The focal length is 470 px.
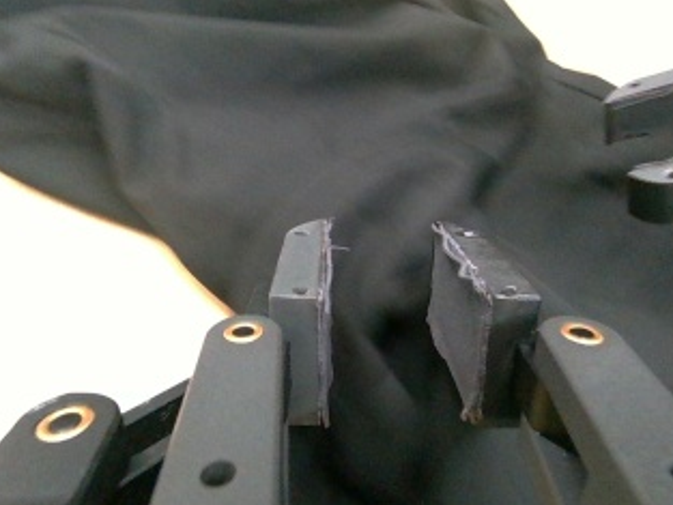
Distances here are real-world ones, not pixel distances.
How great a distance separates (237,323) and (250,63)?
0.634ft

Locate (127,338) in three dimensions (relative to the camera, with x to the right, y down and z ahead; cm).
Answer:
(-7.4, 3.0, 16.3)

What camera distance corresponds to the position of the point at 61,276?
0.171 meters

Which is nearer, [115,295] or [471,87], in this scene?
[115,295]

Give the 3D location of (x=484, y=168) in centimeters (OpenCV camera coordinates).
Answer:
(7.5, -4.2, 23.5)

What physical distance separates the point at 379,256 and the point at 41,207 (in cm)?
13.8

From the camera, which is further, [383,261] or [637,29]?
[637,29]

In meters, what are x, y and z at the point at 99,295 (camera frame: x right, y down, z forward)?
(-0.087, 0.016, 0.169)

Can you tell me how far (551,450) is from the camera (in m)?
0.066

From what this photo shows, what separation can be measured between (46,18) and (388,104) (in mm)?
175

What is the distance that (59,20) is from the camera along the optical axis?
0.741 feet

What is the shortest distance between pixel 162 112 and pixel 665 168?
20.1 cm

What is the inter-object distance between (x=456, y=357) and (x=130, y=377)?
0.378ft

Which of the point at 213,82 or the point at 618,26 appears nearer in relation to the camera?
the point at 213,82

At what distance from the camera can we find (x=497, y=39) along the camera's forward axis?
10.69 inches

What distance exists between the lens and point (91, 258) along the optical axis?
0.176 metres

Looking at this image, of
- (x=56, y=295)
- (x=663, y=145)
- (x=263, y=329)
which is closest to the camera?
(x=263, y=329)

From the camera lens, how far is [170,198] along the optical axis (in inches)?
7.49

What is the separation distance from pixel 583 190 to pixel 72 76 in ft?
0.828

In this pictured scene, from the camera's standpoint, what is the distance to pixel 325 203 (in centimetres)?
20.5

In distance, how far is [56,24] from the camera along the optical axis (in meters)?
0.225

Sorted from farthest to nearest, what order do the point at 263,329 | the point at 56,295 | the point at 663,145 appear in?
the point at 663,145 → the point at 56,295 → the point at 263,329

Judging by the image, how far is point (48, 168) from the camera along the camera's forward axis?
194mm
